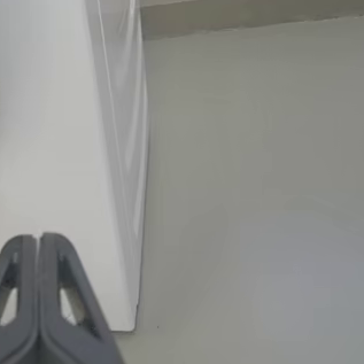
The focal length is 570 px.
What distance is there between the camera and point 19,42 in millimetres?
367

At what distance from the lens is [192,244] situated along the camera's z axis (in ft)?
2.318

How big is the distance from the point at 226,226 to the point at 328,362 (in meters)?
0.205

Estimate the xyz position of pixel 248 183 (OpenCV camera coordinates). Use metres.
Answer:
(0.082, 0.001, 0.800)

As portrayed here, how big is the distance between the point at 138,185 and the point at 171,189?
13.7cm

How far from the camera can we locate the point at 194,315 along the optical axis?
624mm

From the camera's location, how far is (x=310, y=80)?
3.305 feet

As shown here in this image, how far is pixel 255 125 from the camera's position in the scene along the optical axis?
91.0 centimetres

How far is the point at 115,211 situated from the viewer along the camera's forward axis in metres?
0.473

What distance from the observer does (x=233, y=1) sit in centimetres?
110.8

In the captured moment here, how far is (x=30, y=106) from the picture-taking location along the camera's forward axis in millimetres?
401

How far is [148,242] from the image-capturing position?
0.707 metres

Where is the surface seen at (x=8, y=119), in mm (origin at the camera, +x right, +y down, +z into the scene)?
(-128, -47, 407)

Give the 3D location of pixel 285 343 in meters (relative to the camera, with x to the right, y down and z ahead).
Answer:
(0.093, 0.155, 0.595)
